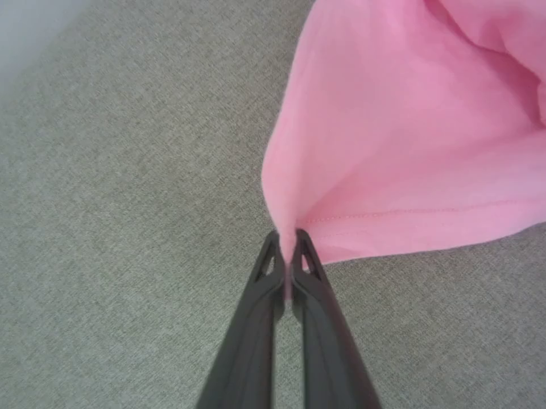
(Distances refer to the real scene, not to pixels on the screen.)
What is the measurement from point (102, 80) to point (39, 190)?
82mm

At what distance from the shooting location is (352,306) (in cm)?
14.5

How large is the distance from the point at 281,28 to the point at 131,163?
125mm

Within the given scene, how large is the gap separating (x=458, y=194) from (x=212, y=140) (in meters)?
0.136

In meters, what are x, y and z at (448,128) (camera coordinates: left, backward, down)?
(-0.090, -0.135, -0.039)

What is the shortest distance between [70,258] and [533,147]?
0.260 m

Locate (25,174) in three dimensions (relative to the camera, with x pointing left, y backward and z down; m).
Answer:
(0.164, -0.193, -0.020)

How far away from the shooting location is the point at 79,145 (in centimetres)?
18.7

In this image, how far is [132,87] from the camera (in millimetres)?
186

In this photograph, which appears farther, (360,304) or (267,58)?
(267,58)

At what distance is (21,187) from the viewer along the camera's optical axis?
0.193m

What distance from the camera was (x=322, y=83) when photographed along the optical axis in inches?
5.65

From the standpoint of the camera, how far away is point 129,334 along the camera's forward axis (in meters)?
0.164

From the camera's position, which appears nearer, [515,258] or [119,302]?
[515,258]

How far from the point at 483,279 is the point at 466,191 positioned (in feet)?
0.168

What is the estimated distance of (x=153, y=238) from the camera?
0.167m

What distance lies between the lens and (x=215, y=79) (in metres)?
0.174

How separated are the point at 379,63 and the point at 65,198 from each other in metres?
0.202

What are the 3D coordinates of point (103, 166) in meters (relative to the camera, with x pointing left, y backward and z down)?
(0.105, -0.181, -0.024)

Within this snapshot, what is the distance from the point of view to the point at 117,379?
163 millimetres

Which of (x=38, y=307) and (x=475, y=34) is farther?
(x=38, y=307)
